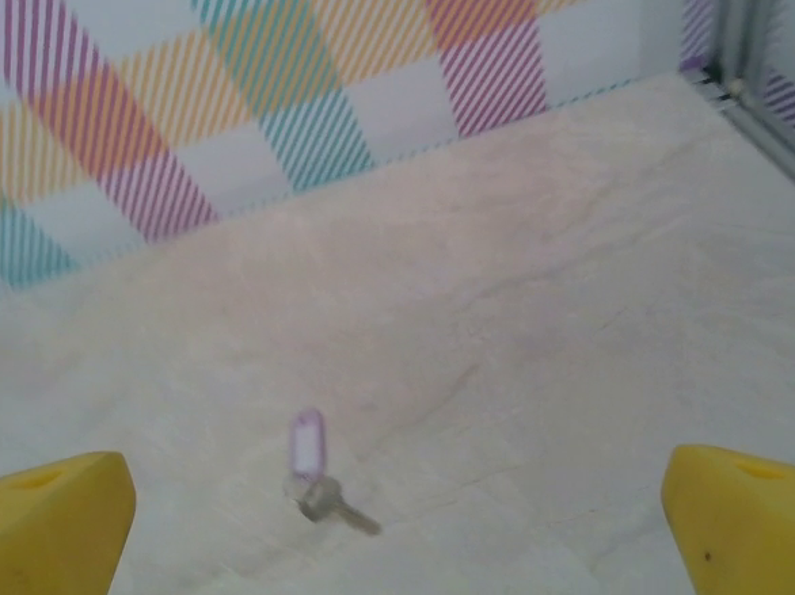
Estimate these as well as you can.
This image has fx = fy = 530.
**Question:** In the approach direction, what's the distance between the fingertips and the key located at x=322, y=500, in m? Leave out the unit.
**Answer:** 0.155

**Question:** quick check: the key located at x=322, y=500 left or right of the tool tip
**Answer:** left

